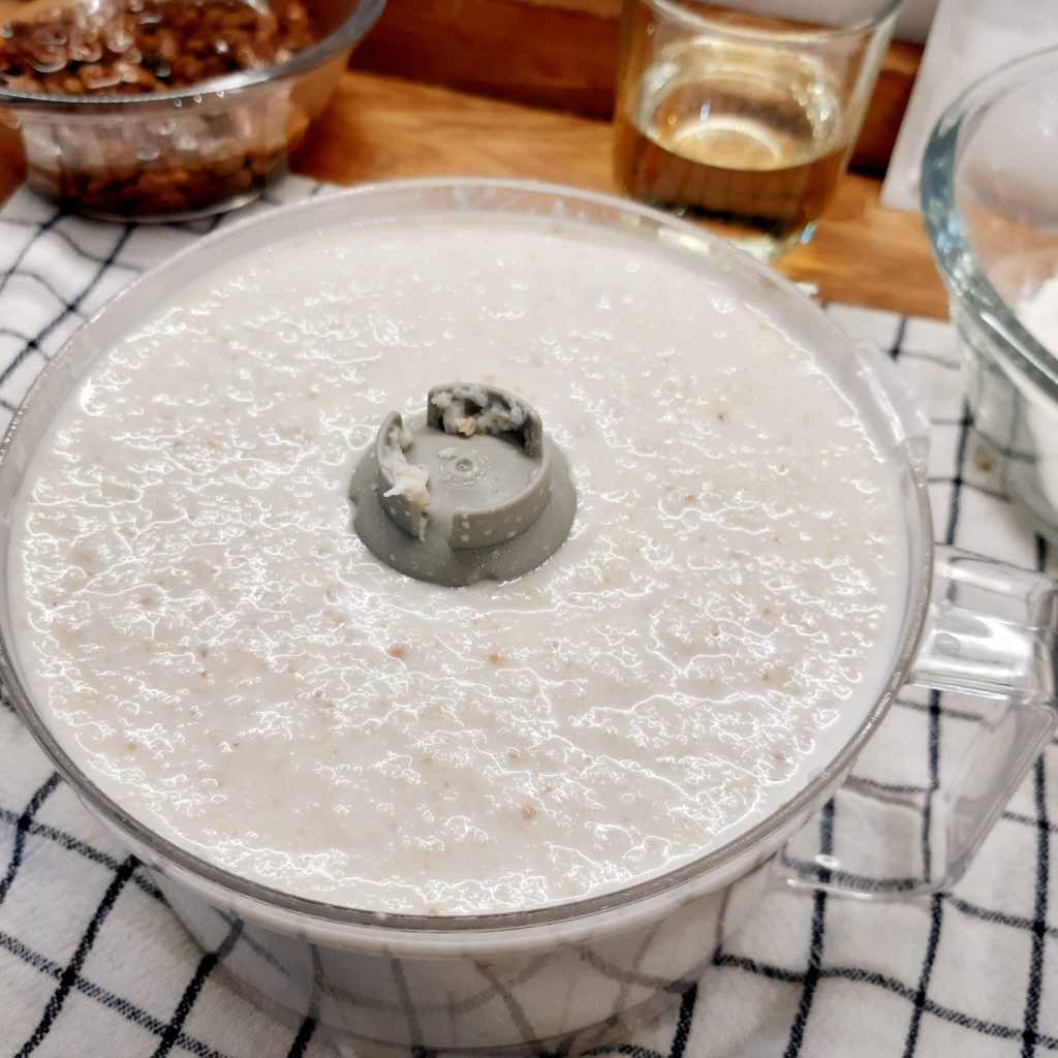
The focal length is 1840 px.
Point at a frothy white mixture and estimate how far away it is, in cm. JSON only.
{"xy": [479, 677], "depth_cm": 35.8}
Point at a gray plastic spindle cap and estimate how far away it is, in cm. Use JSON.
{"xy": [464, 490], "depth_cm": 37.0}
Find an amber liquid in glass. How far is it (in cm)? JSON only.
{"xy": [733, 141], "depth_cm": 53.8}
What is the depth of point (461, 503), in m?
0.367
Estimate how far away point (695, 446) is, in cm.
39.9
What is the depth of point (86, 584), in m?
0.368
